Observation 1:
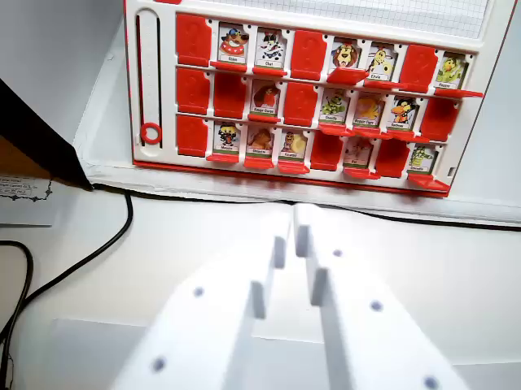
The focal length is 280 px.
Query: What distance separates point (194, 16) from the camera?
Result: approx. 22.8cm
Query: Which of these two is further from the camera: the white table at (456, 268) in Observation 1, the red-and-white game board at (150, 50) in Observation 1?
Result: the white table
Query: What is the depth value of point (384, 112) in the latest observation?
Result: approx. 26.2cm
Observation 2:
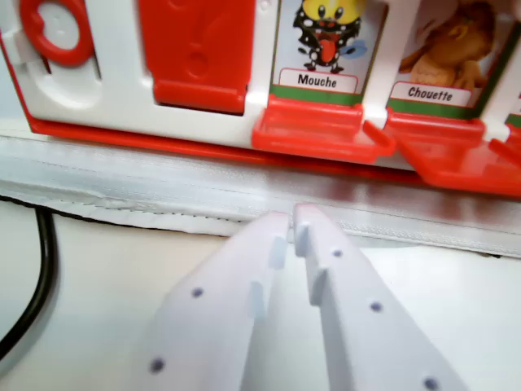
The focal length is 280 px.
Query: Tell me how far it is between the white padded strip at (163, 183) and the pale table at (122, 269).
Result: approx. 3.7cm
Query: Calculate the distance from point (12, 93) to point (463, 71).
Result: approx. 14.8cm
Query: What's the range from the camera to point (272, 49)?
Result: approx. 7.2cm
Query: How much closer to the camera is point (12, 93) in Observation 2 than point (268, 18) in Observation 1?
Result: 12.6cm
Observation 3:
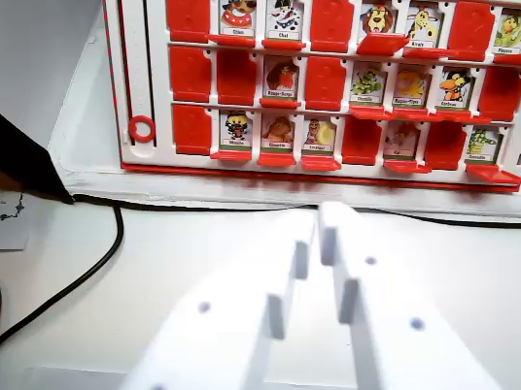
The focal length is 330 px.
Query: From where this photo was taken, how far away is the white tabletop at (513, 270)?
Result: approx. 25.7cm
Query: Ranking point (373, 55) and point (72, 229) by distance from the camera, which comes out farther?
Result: point (72, 229)
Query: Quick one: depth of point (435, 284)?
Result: approx. 25.2cm
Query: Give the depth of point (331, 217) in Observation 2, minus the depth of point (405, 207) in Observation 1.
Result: -19.6cm
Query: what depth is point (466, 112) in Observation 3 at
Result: approx. 24.1cm
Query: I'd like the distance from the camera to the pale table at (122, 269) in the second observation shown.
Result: approx. 10.4cm
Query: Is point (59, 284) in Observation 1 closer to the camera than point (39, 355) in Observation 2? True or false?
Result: false
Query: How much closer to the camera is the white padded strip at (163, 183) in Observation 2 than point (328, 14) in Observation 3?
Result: 12.4cm
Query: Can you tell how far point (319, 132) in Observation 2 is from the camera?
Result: approx. 6.9cm
